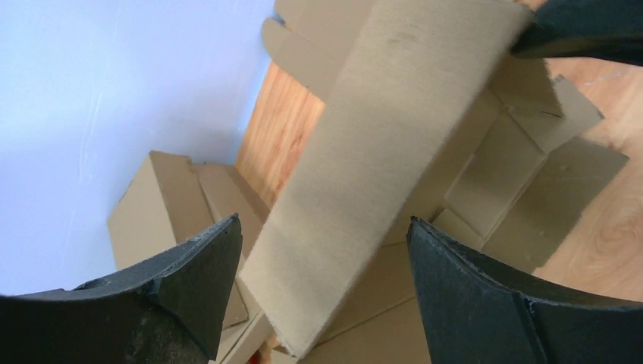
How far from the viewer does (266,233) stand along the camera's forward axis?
0.18m

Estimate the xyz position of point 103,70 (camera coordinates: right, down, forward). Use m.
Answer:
(-0.304, -0.156, 0.440)

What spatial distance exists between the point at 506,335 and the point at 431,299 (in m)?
0.05

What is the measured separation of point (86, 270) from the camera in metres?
0.56

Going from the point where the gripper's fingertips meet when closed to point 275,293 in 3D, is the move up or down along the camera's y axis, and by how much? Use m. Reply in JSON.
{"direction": "down", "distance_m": 0.040}

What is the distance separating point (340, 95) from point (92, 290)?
12.2cm

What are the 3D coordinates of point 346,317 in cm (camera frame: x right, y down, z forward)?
(1.3, 8.9, 22.0)

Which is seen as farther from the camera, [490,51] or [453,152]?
[453,152]

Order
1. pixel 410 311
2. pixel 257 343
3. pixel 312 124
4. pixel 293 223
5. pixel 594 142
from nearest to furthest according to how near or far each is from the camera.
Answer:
pixel 293 223 → pixel 410 311 → pixel 594 142 → pixel 257 343 → pixel 312 124

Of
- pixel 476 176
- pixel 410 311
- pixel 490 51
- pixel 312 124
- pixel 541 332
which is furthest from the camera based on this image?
pixel 312 124

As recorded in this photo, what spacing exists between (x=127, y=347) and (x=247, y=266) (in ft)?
0.42

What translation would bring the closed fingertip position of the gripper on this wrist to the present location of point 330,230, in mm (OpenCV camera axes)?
(3, 4, 8)

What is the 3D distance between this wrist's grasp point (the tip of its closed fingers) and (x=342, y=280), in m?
0.03

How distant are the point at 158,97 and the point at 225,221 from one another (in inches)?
18.06

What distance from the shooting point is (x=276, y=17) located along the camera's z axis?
1.853 feet

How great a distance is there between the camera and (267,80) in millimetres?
590

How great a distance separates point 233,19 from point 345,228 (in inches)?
19.53

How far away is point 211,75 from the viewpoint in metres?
0.54

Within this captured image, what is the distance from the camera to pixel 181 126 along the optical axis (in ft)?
1.81

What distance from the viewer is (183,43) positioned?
0.49 metres

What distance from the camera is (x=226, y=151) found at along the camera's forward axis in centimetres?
63.6

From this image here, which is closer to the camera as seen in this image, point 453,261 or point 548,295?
point 548,295

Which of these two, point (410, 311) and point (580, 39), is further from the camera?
point (410, 311)

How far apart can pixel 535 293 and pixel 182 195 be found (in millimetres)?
447

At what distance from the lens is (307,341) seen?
0.16m

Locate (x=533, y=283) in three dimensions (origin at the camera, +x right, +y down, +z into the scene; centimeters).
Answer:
(5.2, 2.5, 8.1)

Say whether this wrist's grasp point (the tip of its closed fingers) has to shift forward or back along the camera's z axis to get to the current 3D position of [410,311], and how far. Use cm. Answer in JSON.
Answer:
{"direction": "forward", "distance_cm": 12.4}
